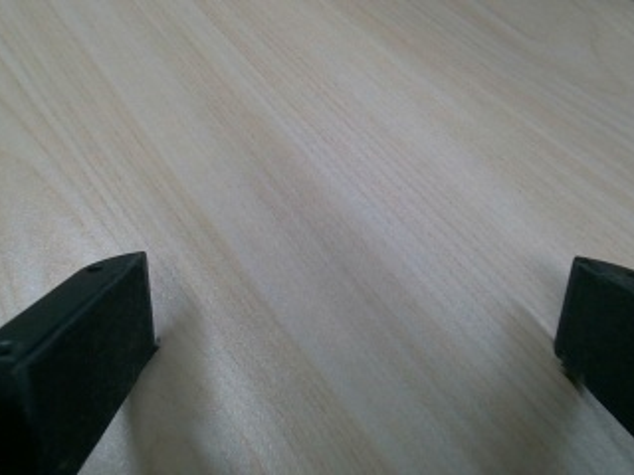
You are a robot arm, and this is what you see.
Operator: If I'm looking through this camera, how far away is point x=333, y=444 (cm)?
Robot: The depth is 8.7 centimetres.
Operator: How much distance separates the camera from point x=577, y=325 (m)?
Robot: 0.069 metres or so.
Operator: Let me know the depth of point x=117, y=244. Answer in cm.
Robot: I'd say 10.7 centimetres.
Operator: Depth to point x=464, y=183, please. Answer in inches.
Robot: I'd estimate 4.6 inches.
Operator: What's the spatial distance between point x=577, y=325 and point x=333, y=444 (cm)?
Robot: ~5.0 centimetres
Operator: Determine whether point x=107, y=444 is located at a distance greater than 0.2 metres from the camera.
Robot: no
